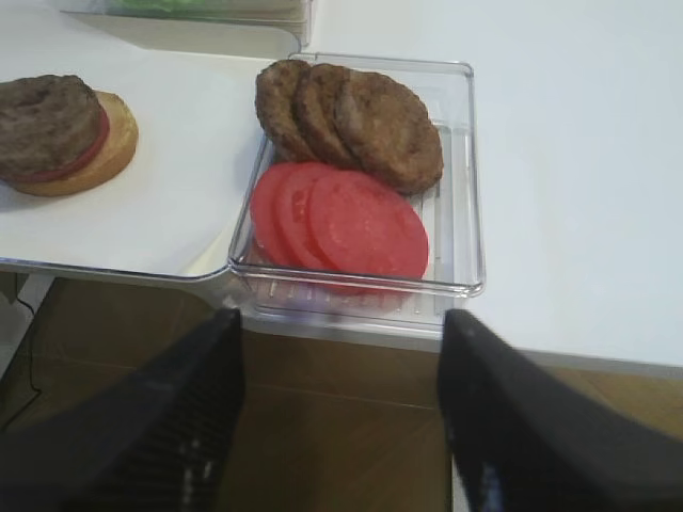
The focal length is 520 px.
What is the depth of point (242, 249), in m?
0.288
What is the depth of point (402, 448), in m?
1.076
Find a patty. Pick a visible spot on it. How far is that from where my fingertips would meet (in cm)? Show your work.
Where the fingertips would meet: pixel (342, 346), depth ≈ 12.2 cm
Patty: pixel (382, 123), depth ≈ 33.6 cm
Ahead = object depth - fingertip depth = 33.6 - 12.2 = 21.4 cm
Right of the fingertips ≈ 2.5 cm
Down from the fingertips ≈ -10.0 cm
Total distance = √(ahead² + right² + down²) = √(21.4² + 2.5² + (-10.0)²) = 23.8 cm
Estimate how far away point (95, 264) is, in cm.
31.9
